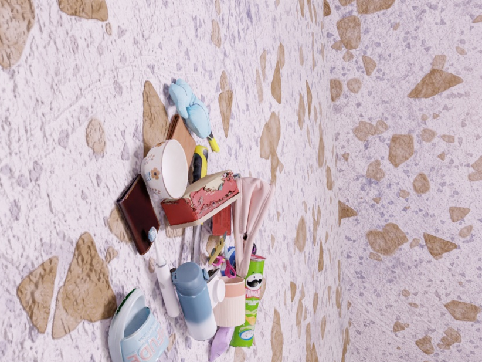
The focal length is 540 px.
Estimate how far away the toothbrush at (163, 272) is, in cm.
103.2
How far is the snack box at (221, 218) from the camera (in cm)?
127.6
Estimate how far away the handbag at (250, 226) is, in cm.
126.0
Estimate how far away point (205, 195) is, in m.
1.069
